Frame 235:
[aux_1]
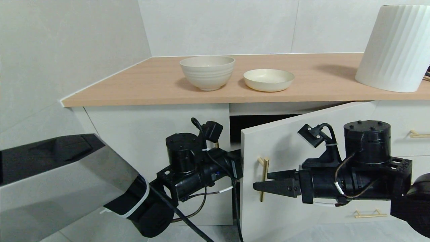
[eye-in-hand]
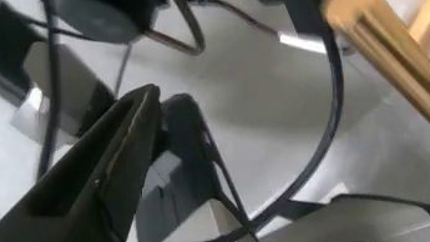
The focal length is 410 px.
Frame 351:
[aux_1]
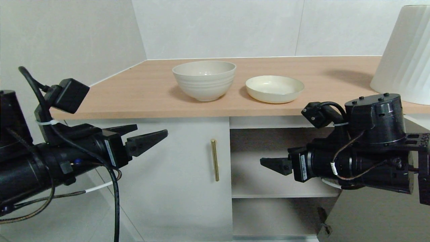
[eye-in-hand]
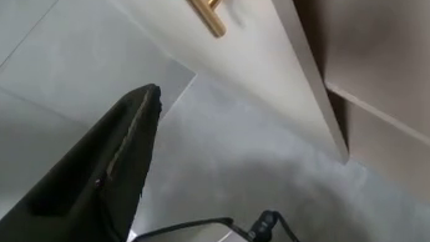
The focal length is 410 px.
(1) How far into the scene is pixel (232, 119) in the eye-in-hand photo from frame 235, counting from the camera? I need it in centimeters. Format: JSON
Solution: {"result_cm": 87.2}
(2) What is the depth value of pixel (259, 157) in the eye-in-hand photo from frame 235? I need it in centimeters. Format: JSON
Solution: {"result_cm": 98.0}
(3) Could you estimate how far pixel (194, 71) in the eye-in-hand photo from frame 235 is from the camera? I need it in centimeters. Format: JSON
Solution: {"result_cm": 78.2}
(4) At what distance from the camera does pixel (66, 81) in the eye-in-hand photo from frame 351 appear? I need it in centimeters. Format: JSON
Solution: {"result_cm": 74.2}
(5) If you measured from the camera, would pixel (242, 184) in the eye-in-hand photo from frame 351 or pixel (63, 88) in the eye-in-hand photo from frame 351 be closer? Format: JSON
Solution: {"result": "pixel (63, 88) in the eye-in-hand photo from frame 351"}
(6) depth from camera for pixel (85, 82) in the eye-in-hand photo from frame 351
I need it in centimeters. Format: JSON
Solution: {"result_cm": 77.1}
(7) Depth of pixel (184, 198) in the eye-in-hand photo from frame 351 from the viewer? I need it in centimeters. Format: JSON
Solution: {"result_cm": 92.2}
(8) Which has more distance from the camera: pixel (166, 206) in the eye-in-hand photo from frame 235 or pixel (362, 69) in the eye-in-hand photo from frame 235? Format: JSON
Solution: {"result": "pixel (362, 69) in the eye-in-hand photo from frame 235"}
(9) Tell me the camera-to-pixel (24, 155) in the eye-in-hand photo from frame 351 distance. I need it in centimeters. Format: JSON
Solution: {"result_cm": 77.2}
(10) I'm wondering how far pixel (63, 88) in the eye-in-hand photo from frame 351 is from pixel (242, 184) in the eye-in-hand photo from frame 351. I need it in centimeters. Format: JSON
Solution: {"result_cm": 38.8}
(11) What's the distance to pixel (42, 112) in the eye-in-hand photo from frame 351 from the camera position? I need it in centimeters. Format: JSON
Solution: {"result_cm": 74.4}
